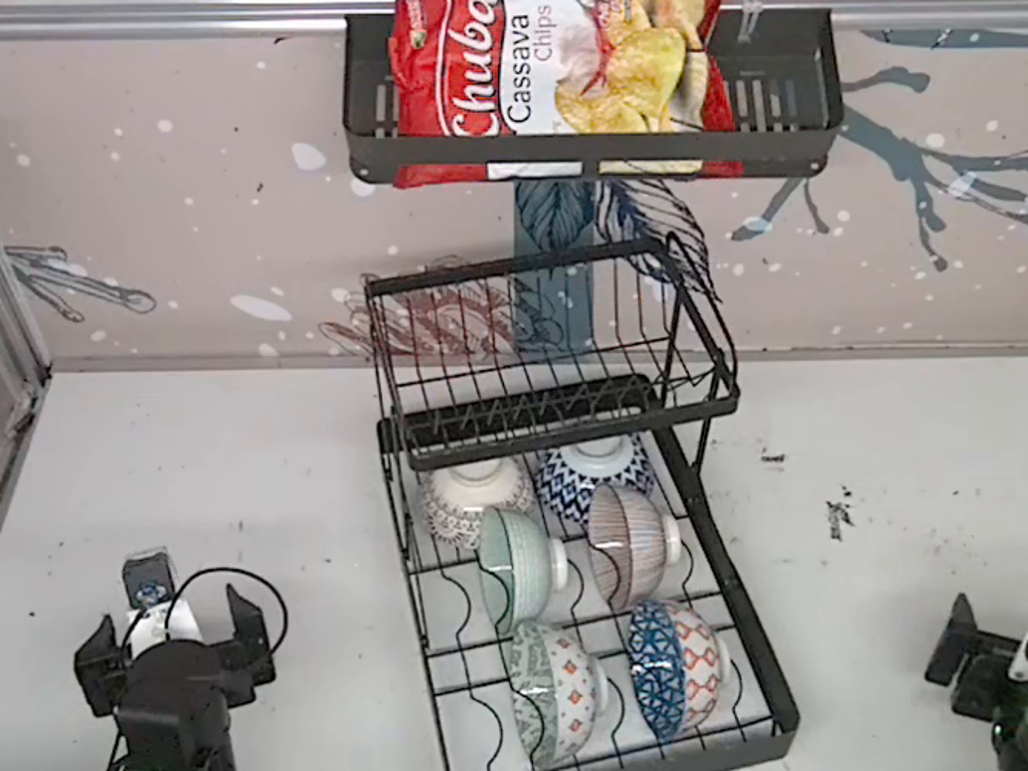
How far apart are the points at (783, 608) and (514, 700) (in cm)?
27.6
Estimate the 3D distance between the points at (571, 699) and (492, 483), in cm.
24.5
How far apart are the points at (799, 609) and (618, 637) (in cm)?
18.7
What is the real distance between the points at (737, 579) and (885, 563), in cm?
18.9
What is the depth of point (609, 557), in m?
1.043
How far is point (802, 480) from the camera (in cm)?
112.4
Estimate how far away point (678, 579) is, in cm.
101.1
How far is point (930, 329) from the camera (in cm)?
125.7
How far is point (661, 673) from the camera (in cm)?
96.9
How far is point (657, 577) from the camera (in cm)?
97.2
